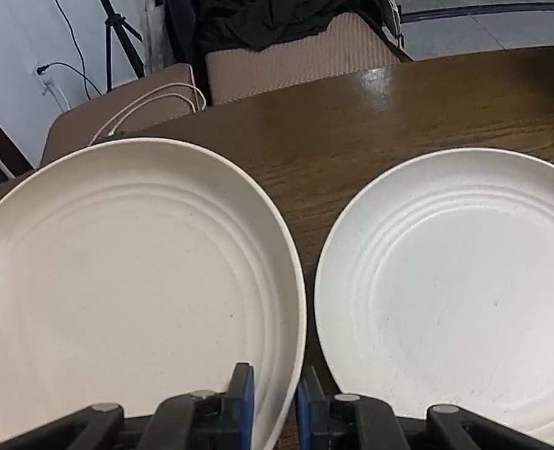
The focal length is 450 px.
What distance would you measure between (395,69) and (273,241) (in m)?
0.277

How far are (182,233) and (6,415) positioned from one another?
117mm

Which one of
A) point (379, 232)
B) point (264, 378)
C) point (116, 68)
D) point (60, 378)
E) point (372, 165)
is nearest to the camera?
point (264, 378)

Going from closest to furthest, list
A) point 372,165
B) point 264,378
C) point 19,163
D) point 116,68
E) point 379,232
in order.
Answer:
point 264,378 → point 379,232 → point 372,165 → point 19,163 → point 116,68

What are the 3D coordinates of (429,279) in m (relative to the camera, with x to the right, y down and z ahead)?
(0.086, 0.030, 0.246)

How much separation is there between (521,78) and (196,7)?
2.683ft

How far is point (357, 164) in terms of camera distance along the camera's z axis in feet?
1.048

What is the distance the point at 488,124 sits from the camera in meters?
0.322

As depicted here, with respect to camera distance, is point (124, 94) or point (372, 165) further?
point (124, 94)

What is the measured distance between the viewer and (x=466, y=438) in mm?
72

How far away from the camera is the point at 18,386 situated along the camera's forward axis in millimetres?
172

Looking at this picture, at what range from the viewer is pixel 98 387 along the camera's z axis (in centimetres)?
17.3

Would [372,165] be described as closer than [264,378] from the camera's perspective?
No

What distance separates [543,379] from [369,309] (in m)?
0.104

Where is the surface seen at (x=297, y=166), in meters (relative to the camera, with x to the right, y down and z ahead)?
(0.015, -0.043, 0.330)

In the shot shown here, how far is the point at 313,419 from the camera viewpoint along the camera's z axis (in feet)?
0.314

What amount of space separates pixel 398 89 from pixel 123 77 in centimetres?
135.6

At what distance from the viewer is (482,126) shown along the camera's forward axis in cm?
32.2

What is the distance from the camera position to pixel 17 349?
0.599 ft

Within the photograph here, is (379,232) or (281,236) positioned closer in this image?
(281,236)

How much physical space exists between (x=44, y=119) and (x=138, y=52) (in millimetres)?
421

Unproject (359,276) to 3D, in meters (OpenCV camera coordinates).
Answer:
(0.046, 0.028, 0.248)

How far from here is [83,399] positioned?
17.0cm
